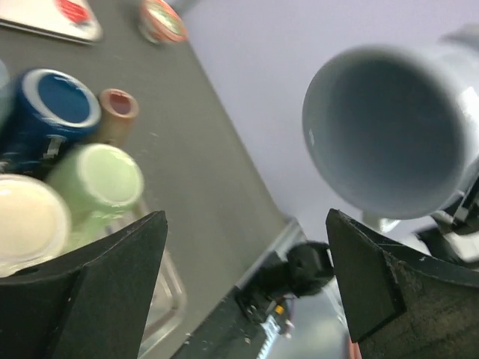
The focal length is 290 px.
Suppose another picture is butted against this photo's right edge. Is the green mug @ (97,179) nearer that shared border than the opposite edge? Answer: no
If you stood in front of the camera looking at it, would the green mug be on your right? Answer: yes
